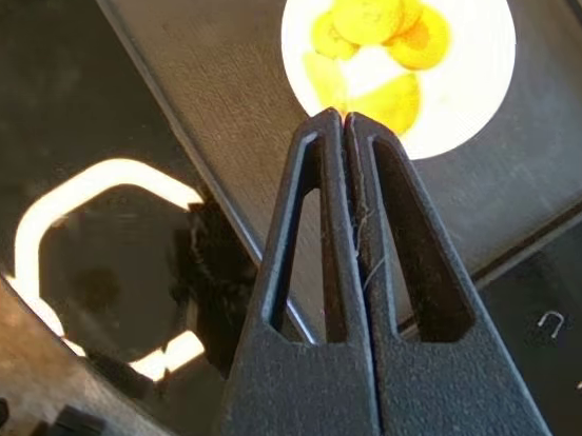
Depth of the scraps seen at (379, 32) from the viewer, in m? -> 0.367m.
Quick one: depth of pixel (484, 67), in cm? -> 35.8cm.
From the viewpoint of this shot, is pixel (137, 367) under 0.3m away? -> No.
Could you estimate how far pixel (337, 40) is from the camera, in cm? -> 37.3cm.
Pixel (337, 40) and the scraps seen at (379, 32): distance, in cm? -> 2.3cm.
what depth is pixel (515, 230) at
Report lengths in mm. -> 392mm.
